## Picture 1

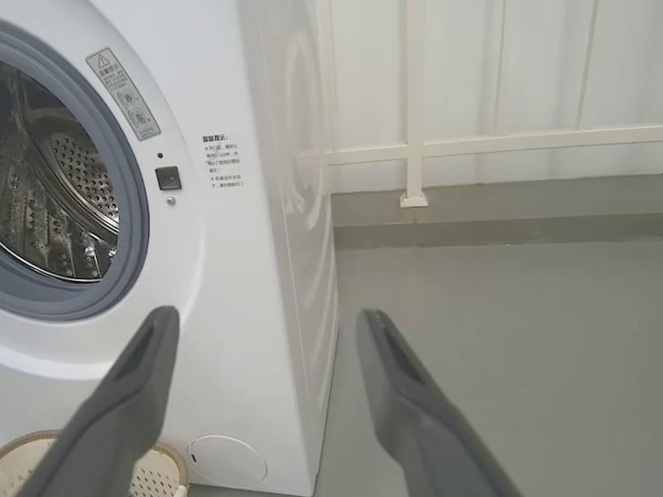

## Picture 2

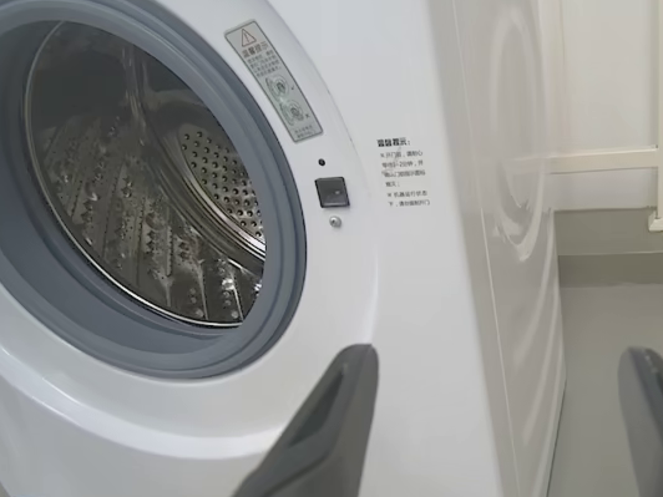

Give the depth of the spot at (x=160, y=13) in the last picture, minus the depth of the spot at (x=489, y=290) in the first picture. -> -58.7 cm.
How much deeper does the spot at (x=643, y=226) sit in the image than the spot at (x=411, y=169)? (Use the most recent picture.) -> 80.2 cm.
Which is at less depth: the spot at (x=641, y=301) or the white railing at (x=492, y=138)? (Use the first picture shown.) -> The spot at (x=641, y=301).
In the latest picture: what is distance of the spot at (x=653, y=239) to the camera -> 114.7 cm.
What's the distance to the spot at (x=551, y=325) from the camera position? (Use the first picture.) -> 92.4 cm.
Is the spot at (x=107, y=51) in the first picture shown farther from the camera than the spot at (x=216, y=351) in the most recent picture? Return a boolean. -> False
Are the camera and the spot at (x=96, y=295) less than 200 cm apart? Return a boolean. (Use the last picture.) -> True
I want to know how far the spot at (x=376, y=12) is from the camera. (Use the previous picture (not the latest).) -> 116.3 cm.
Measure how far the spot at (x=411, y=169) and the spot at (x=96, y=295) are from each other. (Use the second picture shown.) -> 40.2 cm.
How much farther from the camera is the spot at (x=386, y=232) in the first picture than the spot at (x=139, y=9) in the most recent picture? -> 79.2 cm.
